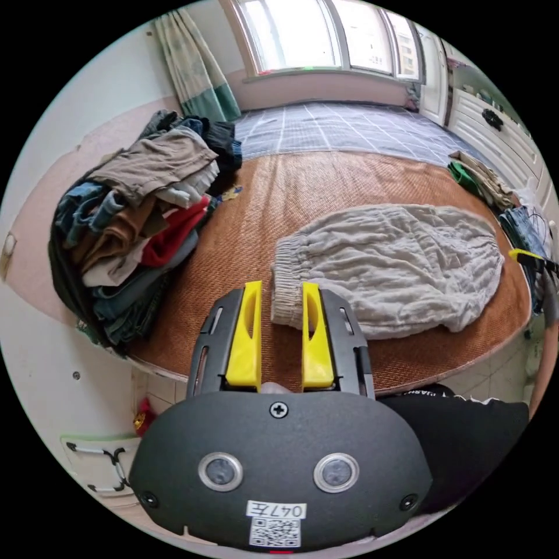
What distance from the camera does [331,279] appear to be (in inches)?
21.53

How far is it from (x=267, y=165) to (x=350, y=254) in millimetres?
1049

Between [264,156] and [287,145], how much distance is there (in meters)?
0.304

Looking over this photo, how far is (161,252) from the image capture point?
0.536 meters

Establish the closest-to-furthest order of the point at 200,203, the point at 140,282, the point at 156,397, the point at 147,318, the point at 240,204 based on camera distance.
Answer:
the point at 140,282 → the point at 147,318 → the point at 200,203 → the point at 240,204 → the point at 156,397

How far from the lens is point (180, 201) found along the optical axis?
0.436m

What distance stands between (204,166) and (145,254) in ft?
1.401

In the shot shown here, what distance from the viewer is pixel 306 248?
22.99 inches

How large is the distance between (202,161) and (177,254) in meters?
0.417

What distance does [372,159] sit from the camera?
1.006m

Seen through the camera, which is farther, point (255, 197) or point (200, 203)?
point (255, 197)

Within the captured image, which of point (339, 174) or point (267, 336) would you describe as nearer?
point (267, 336)

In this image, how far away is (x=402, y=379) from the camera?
0.422m

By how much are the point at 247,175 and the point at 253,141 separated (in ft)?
3.110

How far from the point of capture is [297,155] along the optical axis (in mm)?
1126

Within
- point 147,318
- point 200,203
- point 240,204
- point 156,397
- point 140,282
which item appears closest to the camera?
point 140,282

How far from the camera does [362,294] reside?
0.509 metres

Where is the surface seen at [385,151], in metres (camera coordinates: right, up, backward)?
(0.998, 1.265, -1.071)

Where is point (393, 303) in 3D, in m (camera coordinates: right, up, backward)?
(0.375, -0.066, -0.472)

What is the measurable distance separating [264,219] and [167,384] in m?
2.473

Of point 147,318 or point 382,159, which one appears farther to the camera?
point 382,159

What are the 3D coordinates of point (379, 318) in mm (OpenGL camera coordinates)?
(313, -111, -463)

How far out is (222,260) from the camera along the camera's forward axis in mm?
718
